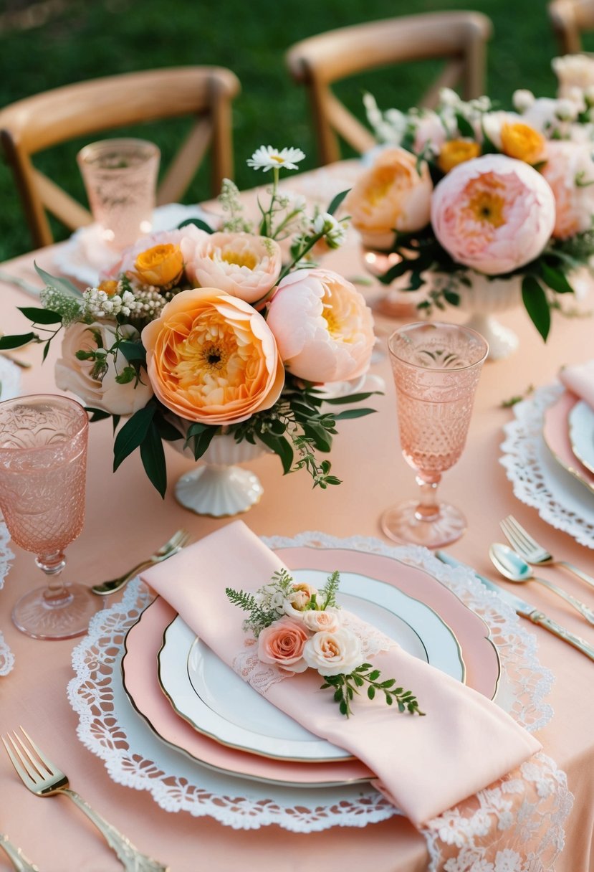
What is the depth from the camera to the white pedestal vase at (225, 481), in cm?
122.3
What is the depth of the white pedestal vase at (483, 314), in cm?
149.1
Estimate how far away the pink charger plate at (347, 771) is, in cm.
93.2
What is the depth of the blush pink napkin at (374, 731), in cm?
83.8
